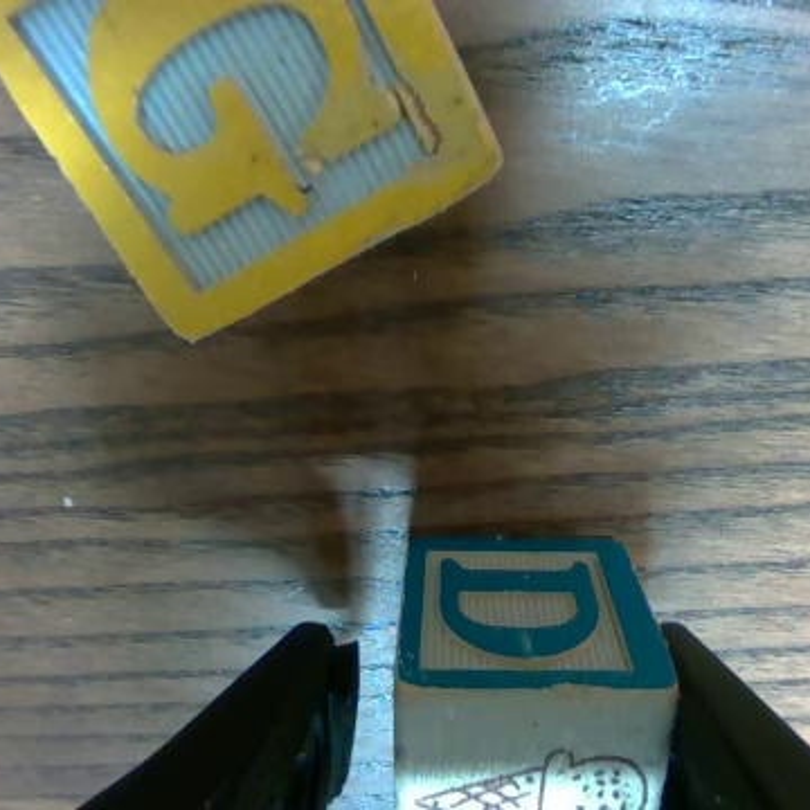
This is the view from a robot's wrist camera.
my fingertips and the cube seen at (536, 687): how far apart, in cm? 2.4 centimetres, roughly.
